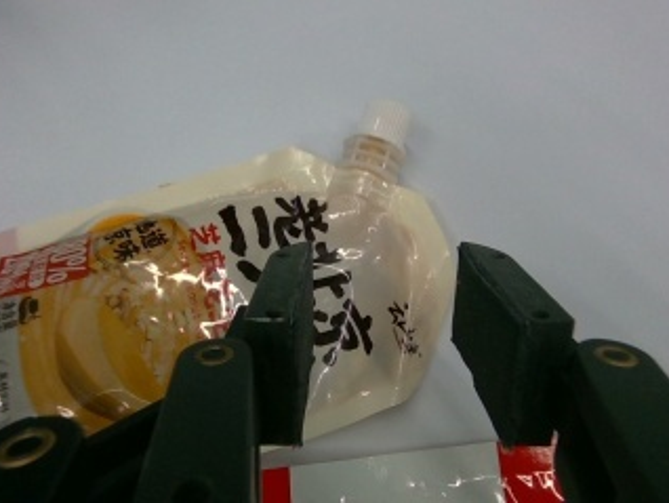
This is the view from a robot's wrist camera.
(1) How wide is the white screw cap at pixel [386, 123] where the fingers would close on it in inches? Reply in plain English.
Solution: Close to 0.6 inches.
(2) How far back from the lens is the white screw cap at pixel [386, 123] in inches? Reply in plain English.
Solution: The depth is 6.0 inches.
